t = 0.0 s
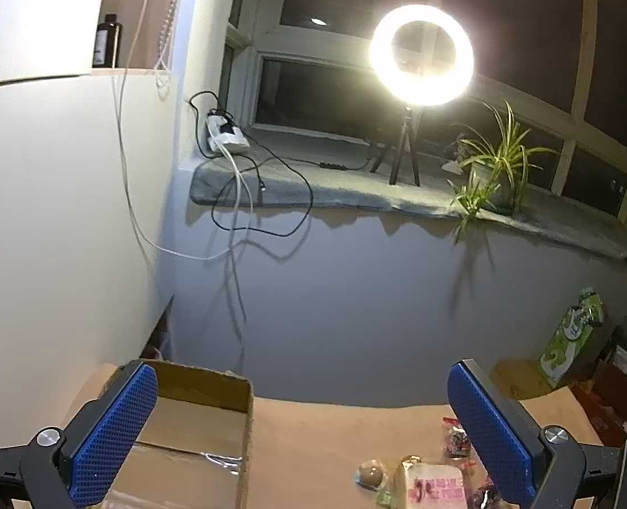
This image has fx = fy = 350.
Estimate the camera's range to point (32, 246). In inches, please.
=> 10.7
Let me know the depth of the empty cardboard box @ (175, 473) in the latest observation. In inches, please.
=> 11.9
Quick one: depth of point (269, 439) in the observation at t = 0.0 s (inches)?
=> 14.9
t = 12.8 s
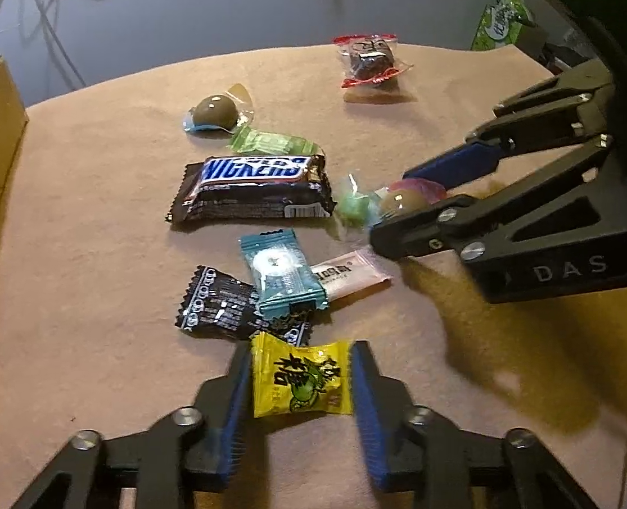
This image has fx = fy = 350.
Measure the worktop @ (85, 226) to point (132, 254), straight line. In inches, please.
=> 1.4
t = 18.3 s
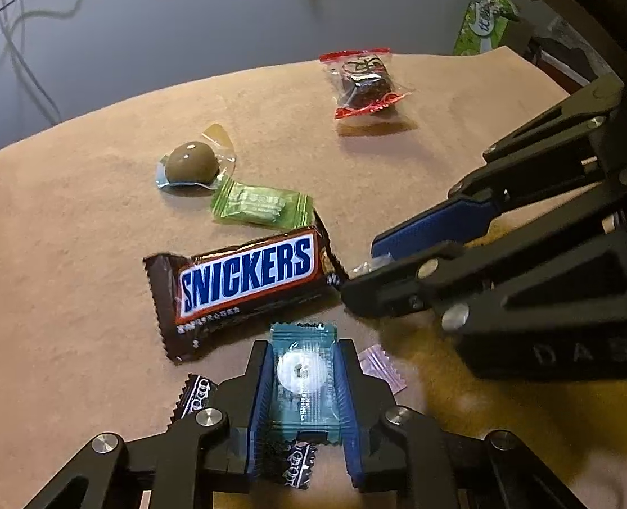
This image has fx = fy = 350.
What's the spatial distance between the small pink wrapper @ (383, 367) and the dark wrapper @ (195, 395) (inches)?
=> 2.9
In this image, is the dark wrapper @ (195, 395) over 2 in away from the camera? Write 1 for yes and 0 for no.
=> 1
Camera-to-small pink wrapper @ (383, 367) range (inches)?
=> 5.1
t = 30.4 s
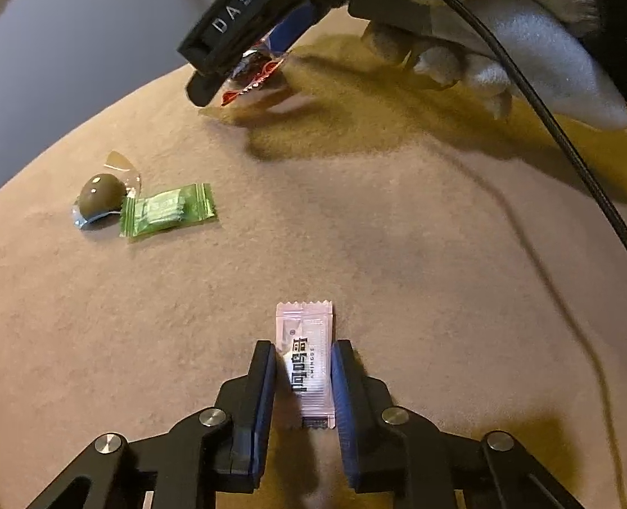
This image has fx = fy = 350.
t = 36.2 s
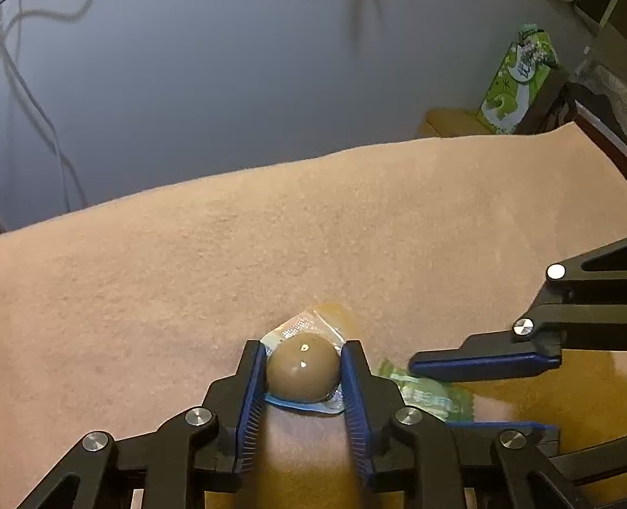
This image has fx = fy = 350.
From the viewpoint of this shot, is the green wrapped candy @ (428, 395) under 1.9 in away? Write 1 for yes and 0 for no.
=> 0
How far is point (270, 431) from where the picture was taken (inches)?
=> 4.2
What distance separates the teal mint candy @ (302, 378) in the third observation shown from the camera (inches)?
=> 4.6
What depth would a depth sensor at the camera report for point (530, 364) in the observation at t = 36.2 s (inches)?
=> 3.8
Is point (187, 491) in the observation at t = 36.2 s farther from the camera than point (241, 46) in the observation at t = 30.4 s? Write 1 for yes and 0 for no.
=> 0
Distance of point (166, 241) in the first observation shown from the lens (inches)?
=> 28.0
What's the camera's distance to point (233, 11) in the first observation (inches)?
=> 42.4
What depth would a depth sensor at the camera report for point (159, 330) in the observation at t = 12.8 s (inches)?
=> 4.9
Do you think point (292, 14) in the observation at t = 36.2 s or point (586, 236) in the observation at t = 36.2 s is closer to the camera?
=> point (586, 236) in the observation at t = 36.2 s
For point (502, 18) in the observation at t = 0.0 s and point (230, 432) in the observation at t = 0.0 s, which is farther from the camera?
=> point (502, 18) in the observation at t = 0.0 s
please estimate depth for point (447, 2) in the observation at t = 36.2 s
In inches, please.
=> 19.9
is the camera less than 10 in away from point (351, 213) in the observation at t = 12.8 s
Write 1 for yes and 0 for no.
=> 1
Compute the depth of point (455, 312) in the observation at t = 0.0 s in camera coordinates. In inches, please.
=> 33.7
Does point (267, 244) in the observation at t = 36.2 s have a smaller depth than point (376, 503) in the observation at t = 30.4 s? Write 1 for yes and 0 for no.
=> 0
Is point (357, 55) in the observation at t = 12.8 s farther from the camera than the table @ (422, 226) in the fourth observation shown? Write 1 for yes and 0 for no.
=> 1
